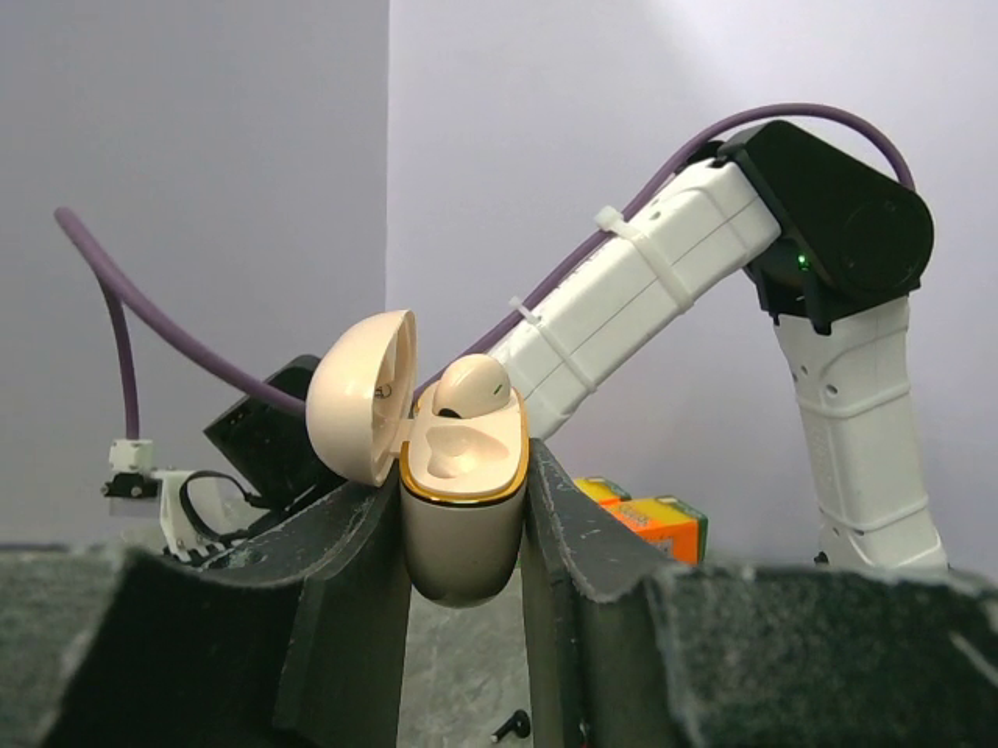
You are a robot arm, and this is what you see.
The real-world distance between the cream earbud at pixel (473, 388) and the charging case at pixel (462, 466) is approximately 0.02 metres.
